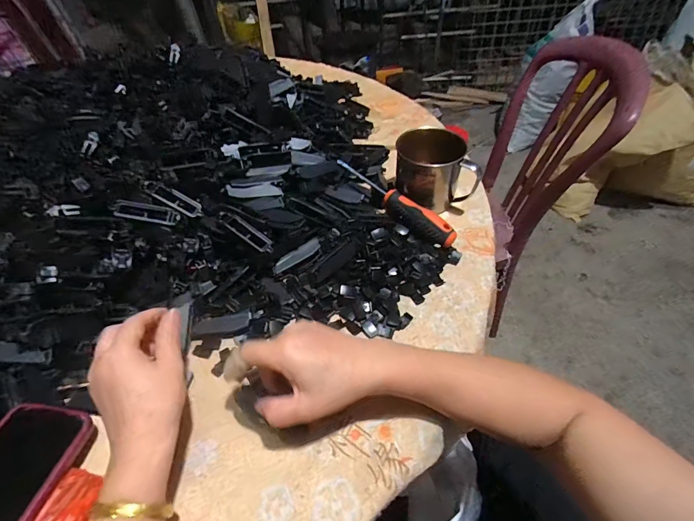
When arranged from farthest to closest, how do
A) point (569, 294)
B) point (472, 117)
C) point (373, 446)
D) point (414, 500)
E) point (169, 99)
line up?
point (472, 117) → point (569, 294) → point (414, 500) → point (169, 99) → point (373, 446)

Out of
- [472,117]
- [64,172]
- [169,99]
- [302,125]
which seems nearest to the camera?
[64,172]

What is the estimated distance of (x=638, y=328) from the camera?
118.2 centimetres

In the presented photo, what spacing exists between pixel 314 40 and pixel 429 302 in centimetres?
193.2

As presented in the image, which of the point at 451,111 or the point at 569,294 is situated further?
the point at 451,111

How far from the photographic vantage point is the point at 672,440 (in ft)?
3.37

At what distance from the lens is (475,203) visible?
0.52m

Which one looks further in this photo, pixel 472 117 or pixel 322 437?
pixel 472 117

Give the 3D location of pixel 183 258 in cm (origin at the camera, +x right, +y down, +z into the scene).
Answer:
(-19.2, -0.3, 42.4)

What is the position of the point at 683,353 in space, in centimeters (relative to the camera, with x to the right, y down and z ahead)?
(103.9, 28.6, 111.2)

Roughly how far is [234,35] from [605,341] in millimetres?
2054

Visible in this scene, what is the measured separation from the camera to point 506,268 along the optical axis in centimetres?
90.9

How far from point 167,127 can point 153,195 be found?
0.298 feet

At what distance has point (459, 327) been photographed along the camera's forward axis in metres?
0.41

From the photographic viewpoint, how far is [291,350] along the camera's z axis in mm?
288

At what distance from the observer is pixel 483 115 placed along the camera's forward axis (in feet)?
5.43

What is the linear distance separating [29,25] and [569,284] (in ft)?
8.72

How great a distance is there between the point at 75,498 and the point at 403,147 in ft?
1.59

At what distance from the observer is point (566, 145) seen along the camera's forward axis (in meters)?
0.70

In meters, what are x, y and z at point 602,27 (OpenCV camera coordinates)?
(0.952, -0.867, 1.338)

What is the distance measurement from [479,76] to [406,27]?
52.1 centimetres

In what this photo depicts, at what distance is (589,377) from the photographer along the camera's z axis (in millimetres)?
1112

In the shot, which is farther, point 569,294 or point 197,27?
point 197,27
